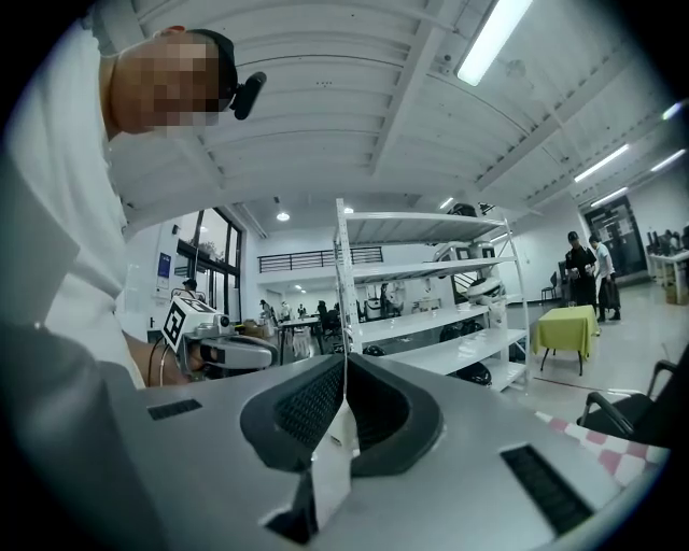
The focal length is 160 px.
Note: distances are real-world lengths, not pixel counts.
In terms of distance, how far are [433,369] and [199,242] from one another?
5609mm

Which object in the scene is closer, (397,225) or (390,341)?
(397,225)

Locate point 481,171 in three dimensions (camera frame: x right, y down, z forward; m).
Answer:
(2.179, -1.651, 1.899)

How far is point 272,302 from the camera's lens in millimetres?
6667

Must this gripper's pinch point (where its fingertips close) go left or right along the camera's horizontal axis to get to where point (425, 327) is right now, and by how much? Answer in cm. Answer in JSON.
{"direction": "right", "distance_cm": 56.9}

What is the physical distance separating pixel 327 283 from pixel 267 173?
5497mm

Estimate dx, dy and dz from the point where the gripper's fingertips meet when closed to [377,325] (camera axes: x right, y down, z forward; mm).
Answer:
(264, 361, 1170)

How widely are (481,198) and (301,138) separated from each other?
3004mm

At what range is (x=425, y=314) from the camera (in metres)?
1.463

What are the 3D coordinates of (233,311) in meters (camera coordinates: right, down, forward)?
(-4.081, 1.343, 5.169)

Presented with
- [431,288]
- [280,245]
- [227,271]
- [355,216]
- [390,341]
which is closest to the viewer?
[355,216]

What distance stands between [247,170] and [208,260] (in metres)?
3.750

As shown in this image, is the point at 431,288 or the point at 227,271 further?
the point at 227,271

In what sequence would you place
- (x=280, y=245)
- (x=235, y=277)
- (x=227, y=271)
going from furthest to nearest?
(x=280, y=245) > (x=235, y=277) > (x=227, y=271)

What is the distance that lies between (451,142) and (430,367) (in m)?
2.475

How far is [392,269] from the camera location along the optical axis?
109.6cm

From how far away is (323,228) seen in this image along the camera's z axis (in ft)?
24.018

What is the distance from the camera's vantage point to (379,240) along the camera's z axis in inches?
67.98

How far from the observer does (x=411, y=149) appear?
5.338ft

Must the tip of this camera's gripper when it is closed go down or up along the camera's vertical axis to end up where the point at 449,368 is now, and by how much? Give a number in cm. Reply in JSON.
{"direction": "down", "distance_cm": 65.9}

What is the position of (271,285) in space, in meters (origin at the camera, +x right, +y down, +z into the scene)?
(-3.183, 0.482, 6.680)

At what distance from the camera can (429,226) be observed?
1430 mm

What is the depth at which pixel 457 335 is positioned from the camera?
6.177 feet

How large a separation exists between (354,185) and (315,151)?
628mm

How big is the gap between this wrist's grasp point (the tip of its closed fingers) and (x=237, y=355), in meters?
0.152

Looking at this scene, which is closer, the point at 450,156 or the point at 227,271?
the point at 450,156

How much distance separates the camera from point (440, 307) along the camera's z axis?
413.7 centimetres
